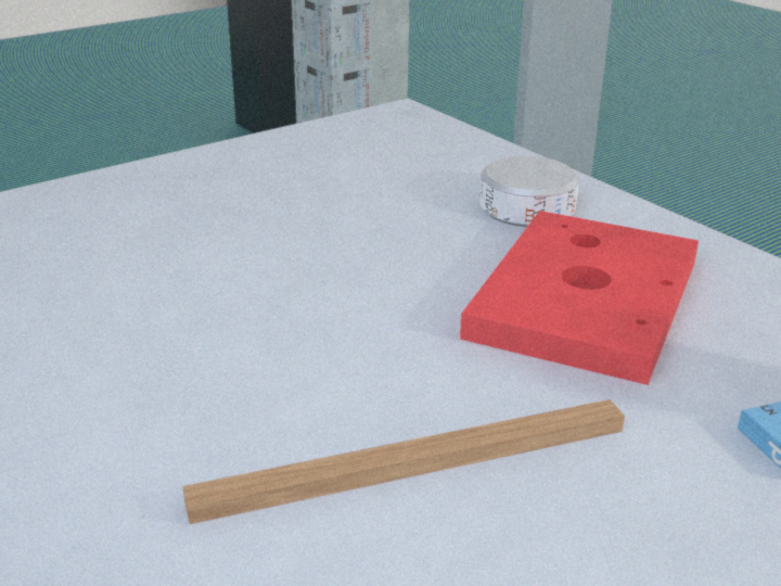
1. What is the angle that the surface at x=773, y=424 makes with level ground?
approx. 0°
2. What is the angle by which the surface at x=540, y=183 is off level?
approx. 0°
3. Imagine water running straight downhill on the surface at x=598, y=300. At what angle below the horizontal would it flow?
approx. 0°
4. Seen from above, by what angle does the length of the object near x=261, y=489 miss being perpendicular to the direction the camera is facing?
approx. 18°
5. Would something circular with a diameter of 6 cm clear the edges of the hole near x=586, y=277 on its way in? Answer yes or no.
no
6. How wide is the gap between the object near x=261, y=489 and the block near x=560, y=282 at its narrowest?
approx. 4 cm
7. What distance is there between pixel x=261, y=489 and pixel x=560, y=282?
approx. 29 cm
